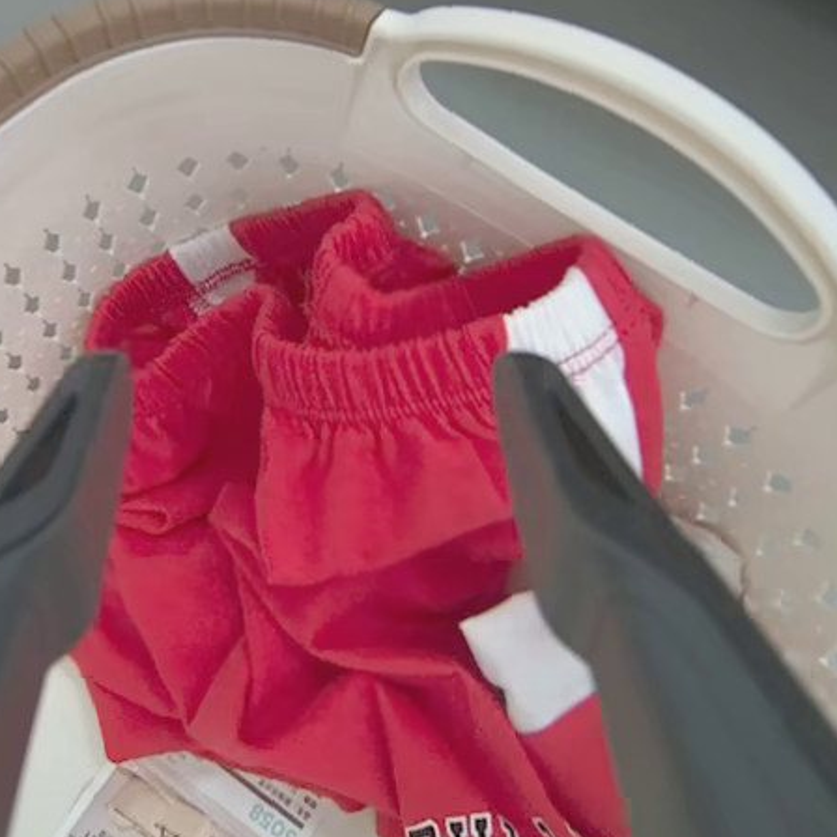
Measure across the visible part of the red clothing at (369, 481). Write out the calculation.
Actual size ≈ 15.1 cm
Edge pixels: (352, 810), (384, 205)
Apparent size = √((384 - 352)² + (810 - 205)²) = 606 px
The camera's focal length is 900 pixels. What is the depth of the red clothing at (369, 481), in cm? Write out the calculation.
Distance from the camera = focal length · actual size / apparent size = 900 · 15.1 / 606 = 22.4 cm
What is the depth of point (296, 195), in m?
0.243
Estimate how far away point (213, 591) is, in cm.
24.2
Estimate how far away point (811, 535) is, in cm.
20.1
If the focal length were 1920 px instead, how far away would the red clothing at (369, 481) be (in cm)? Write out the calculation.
Distance from the camera = focal length · actual size / apparent size = 1920 · 15.1 / 606 = 47.8 cm
